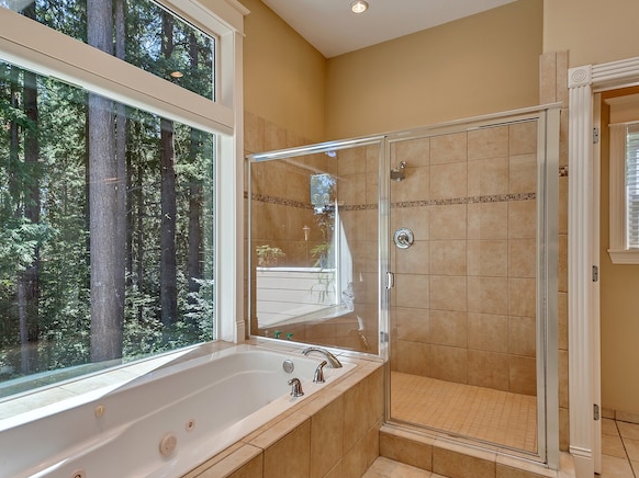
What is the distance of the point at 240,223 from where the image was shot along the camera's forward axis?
2599mm

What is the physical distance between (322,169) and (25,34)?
1745 millimetres

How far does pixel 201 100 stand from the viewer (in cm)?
231

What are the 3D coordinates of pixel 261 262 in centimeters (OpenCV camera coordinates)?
(-42, 17, 273)

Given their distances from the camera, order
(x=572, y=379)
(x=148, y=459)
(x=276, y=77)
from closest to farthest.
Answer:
(x=148, y=459) → (x=572, y=379) → (x=276, y=77)

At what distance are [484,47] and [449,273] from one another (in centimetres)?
170

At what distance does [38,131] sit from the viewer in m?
1.67

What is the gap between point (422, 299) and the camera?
286cm

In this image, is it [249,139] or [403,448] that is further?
[249,139]

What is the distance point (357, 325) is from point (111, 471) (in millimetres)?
1596

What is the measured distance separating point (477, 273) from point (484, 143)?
90cm

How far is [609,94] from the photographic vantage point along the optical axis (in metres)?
2.59

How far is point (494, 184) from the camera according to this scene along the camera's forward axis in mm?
2588

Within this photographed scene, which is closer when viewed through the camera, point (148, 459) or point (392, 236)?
point (148, 459)

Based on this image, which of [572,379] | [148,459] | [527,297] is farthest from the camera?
[527,297]

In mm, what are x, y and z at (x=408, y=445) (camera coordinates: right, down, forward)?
(475, 1102, 2015)

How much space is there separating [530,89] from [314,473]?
2.77m

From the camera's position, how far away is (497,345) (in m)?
2.63

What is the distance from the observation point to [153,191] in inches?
85.3

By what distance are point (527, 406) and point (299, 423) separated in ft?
4.97

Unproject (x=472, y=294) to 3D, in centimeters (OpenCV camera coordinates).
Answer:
(110, 40, 275)

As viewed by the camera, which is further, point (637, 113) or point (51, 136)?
point (637, 113)

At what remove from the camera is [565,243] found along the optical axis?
1.95m
